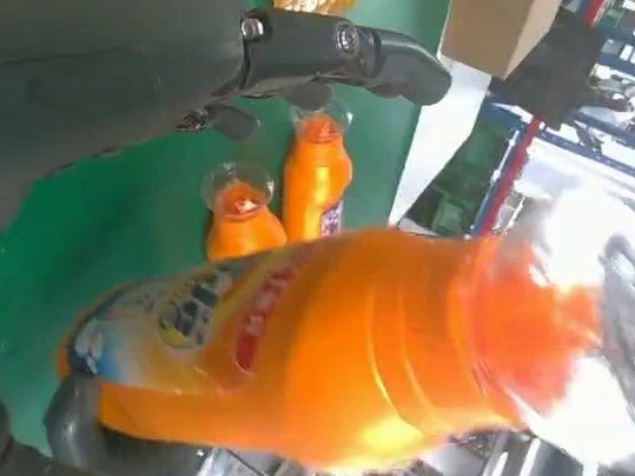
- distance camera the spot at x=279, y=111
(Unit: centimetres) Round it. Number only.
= 51
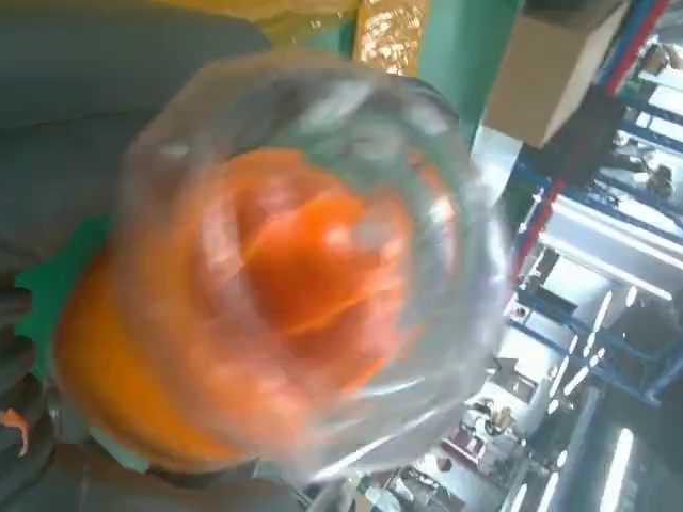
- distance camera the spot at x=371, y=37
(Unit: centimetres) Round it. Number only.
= 42
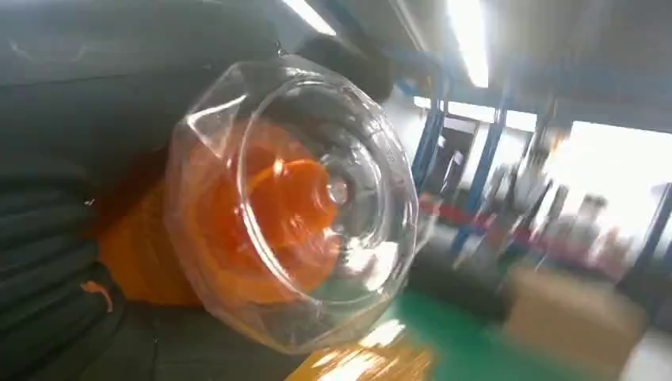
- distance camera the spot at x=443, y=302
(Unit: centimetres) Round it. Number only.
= 77
